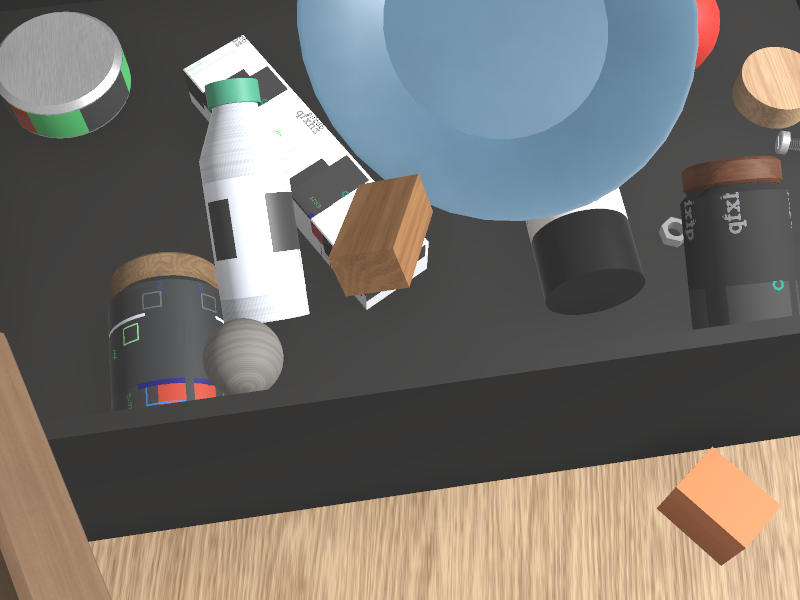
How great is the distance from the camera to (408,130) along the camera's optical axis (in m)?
0.57

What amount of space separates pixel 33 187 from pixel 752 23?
51.3 centimetres

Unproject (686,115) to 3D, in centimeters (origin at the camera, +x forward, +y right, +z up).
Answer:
(71.0, 19.6, 12.6)

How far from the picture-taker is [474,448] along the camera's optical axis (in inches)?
21.12

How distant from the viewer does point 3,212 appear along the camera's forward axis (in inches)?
26.46

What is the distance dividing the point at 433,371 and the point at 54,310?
0.30m

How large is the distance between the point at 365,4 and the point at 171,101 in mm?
199

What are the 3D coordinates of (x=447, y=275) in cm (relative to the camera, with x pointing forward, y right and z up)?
(65.5, 3.0, 1.5)

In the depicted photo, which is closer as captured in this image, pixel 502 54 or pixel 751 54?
pixel 502 54

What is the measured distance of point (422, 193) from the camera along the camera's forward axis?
546 mm

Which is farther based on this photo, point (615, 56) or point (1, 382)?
point (615, 56)

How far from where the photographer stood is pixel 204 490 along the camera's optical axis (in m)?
0.53

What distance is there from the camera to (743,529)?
1.785ft

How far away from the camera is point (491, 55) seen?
58.2 centimetres

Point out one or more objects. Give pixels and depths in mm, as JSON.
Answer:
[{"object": "ball", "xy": [242, 357], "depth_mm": 535}, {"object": "jar", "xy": [738, 242], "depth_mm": 584}]

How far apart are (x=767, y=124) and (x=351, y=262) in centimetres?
35.1

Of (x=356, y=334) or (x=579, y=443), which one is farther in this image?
(x=356, y=334)

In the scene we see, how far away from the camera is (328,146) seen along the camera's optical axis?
653mm
